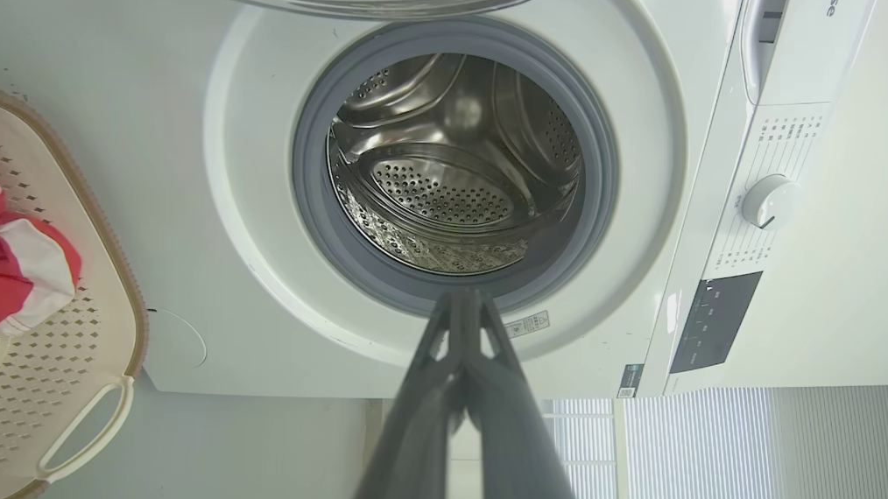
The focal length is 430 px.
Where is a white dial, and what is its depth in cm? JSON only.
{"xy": [771, 199], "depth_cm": 43.4}
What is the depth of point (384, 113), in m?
0.444
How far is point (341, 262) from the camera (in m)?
0.505
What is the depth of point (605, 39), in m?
0.373
